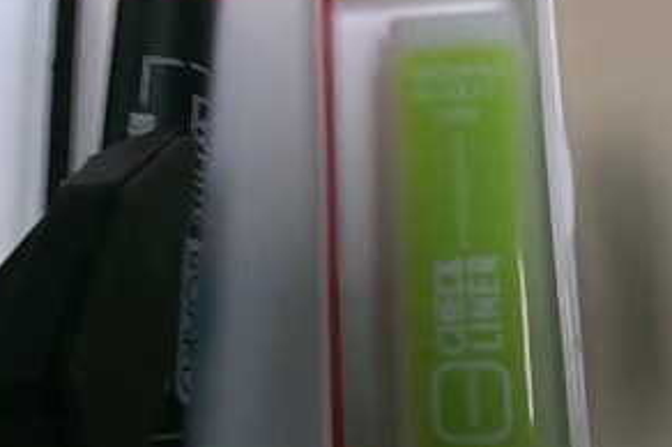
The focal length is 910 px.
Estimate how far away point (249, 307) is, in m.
0.15
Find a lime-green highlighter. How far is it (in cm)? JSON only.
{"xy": [482, 411], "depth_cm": 13.6}
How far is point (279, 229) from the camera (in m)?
0.15
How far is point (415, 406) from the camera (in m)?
0.14
